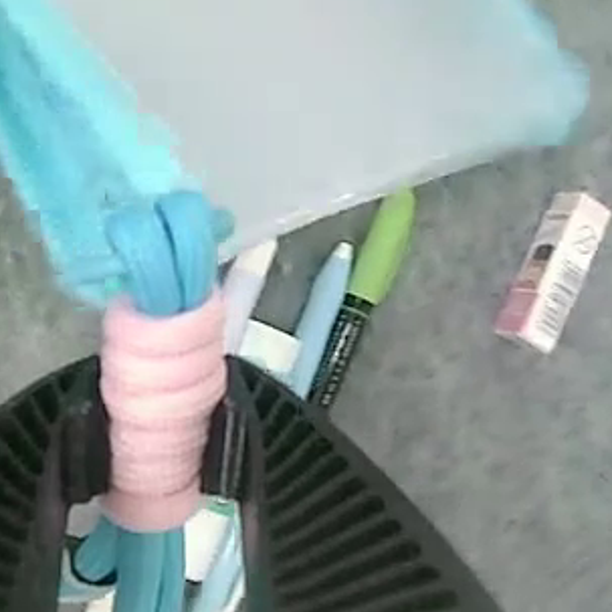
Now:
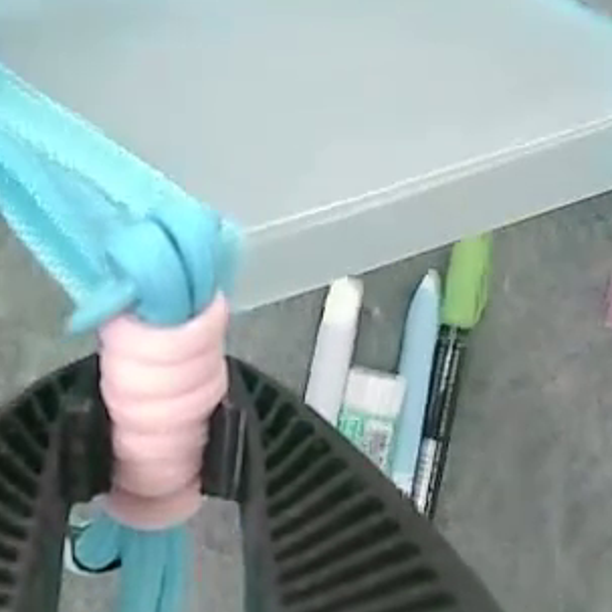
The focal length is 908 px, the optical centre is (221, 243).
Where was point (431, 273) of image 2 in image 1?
[344, 245]
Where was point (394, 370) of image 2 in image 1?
[291, 332]
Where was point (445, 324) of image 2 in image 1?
[350, 296]
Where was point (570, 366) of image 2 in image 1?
[454, 364]
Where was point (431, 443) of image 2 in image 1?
hidden
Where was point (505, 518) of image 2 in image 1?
hidden
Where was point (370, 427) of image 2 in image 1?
hidden
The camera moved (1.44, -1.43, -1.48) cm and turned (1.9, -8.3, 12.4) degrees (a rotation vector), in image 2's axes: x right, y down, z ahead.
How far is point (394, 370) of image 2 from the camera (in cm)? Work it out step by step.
In image 1: (291, 332)
Lens distortion: small
Without the rotation = (291, 332) rotated by (-1.9, 8.3, -12.4) degrees = (447, 333)
Shift in x = 447 − 394 = 53 px
Pixels from centre = 447 − 221 = 226 px
Depth = (focal length × move right − pixels from centre × move ahead) / shift = (908 × 1.44 − 226 × (-1.48)) / 53 = (1307.52 − (-334.48)) / 53 = 1642 / 53 = 31.0 cm
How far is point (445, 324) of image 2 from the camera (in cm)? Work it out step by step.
In image 1: (350, 296)
Lens distortion: small
Without the rotation = (350, 296) rotated by (-1.9, 8.3, -12.4) degrees = (500, 284)
Shift in x = 500 − 445 = 55 px
Pixels from centre = 500 − 221 = 279 px
Depth = (focal length × move right − pixels from centre × move ahead) / shift = (908 × 1.44 − 279 × (-1.48)) / 55 = (1307.52 − (-412.92)) / 55 = 1720.44 / 55 = 31.3 cm
